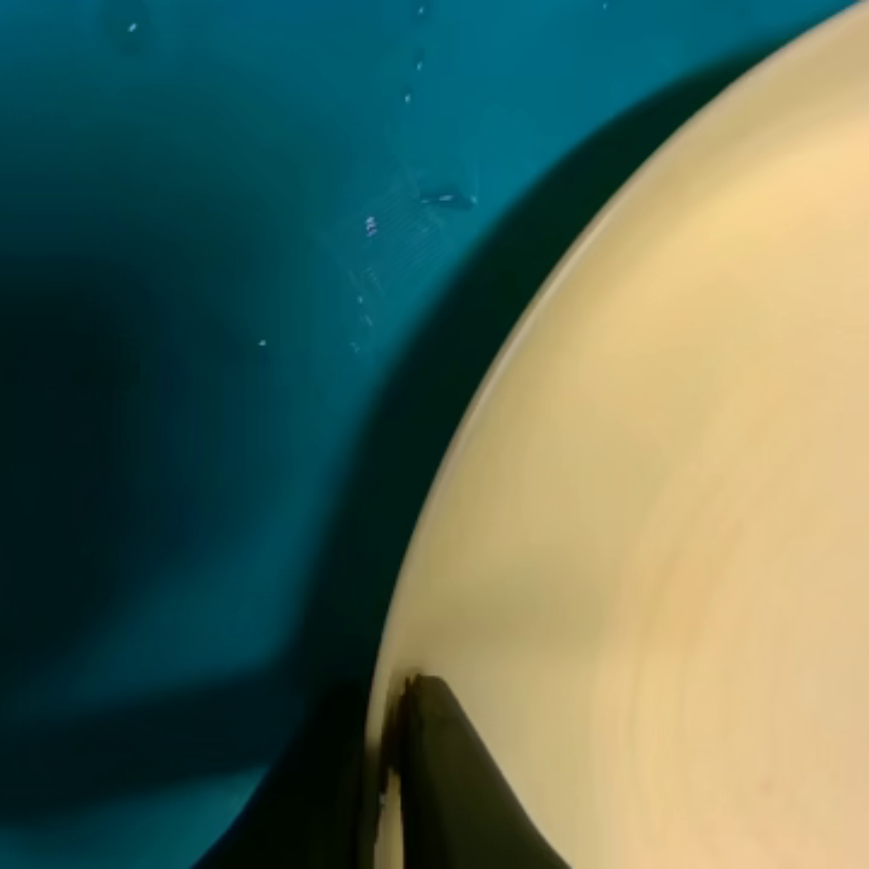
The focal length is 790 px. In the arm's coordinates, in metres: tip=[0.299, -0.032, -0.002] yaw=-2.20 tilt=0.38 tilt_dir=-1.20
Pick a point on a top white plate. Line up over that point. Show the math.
Top white plate: at (754, 604)
Going straight down, the gripper lands at: (376, 714)
Offset right in the picture ≈ 0.052 m
Offset up in the picture ≈ 0.010 m
Picture right, in the arm's axes = (cos(yaw), sin(yaw)) = (cos(-2.20), sin(-2.20)) = (-0.589, -0.808)
Picture up, in the arm's axes = (-sin(yaw), cos(yaw)) = (0.808, -0.589)
Move = offset right * picture right + offset up * picture up = 0.052 * (-0.589, -0.808) + 0.010 * (0.808, -0.589) = (-0.023, -0.048) m
New position = tip + move = (0.299, -0.032) + (-0.023, -0.048) = (0.276, -0.080) m
Distance to move = sqrt((-0.023)^2 + (-0.048)^2) = 0.053 m
Lined up already (within 0.02 m)? 0.053 >= 0.02, so no
